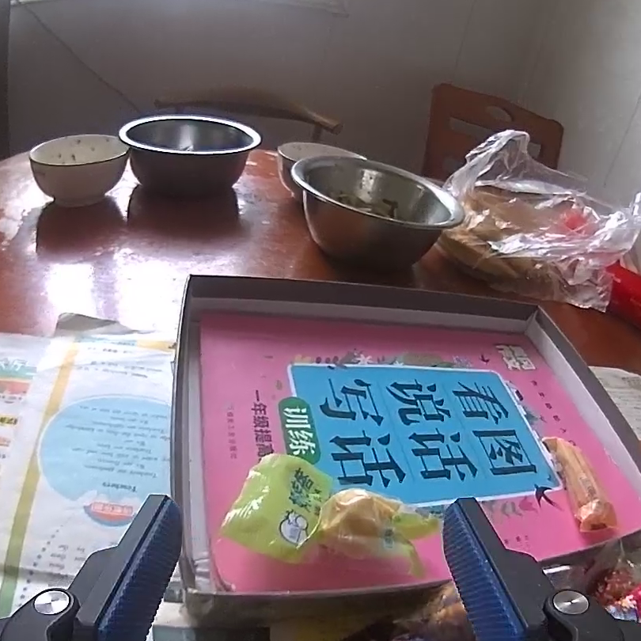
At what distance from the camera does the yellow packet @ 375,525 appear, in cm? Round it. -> ~21 cm
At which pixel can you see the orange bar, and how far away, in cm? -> 585,481, 27 cm
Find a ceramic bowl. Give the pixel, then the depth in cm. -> 80,168, 41 cm
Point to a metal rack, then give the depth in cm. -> I don't see any metal rack in this image.
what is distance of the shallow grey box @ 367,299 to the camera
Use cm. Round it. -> ~37 cm
